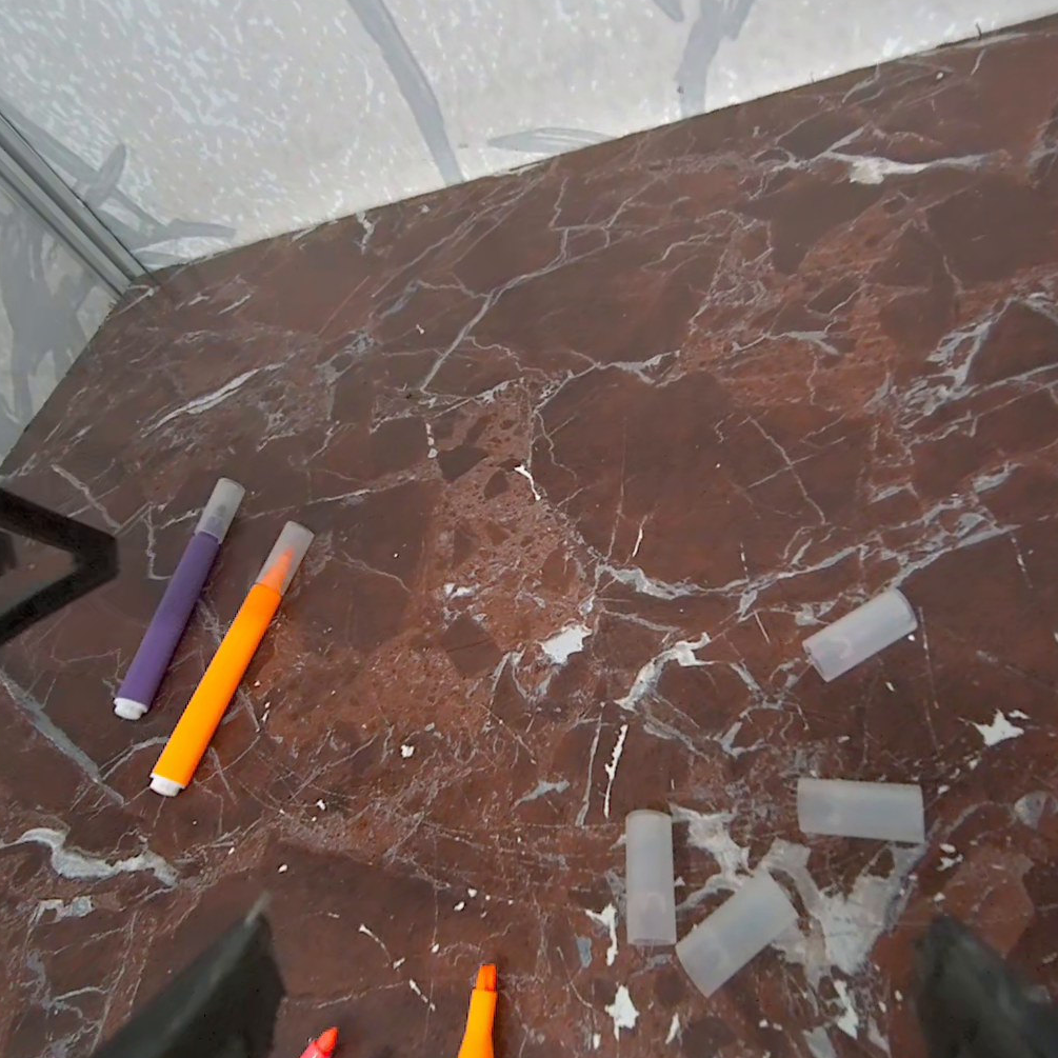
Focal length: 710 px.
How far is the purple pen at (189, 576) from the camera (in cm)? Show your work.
True size ≈ 13.6 cm
Endpoints: (125, 718), (233, 482)
Size in pixels = √((233 − 125)² + (718 − 482)²) = 260 px
Distance from the camera = focal length × true size / size in pixels = 710 × 13.6 / 260 = 37.1 cm
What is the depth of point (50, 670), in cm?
41.3
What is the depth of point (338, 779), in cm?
30.0
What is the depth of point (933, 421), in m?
0.289
